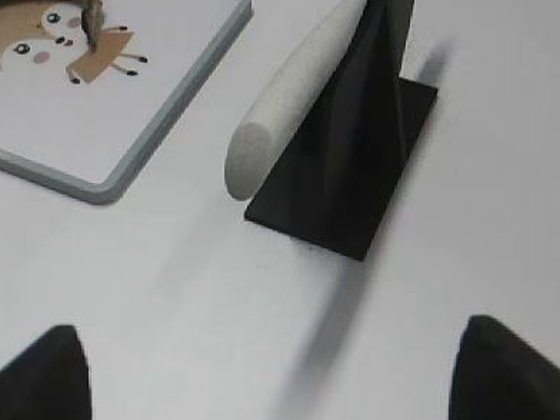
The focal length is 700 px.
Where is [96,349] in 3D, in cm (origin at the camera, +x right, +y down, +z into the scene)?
(-10.0, 7.6, 38.1)

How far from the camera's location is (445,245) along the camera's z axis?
1.399 ft

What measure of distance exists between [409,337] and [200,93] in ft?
0.76

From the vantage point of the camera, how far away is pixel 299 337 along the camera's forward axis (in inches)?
15.24

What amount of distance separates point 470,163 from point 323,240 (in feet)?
0.39

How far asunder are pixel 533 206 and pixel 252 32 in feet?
0.81

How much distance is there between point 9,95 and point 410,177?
280mm

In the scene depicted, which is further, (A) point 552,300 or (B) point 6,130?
(B) point 6,130

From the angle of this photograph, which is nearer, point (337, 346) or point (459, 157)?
point (337, 346)

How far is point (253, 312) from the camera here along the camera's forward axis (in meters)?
0.40

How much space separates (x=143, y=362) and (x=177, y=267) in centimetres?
6.2

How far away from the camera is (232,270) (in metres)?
0.41

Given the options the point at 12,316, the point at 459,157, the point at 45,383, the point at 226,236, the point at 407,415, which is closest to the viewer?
the point at 45,383

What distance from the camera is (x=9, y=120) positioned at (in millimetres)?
475

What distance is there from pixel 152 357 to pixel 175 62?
22.9 centimetres

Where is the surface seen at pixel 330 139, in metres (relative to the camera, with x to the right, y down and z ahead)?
(0.026, -0.037, 0.364)

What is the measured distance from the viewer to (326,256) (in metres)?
0.42

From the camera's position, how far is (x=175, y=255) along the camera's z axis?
1.377ft

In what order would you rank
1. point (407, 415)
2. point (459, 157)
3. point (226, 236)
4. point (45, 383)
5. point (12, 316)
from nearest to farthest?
point (45, 383), point (407, 415), point (12, 316), point (226, 236), point (459, 157)

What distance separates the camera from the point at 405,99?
19.52 inches

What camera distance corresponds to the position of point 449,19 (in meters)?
0.55

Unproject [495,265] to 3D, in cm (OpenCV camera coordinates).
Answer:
(12.8, 3.3, 41.8)

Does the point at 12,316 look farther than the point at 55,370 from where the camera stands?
Yes
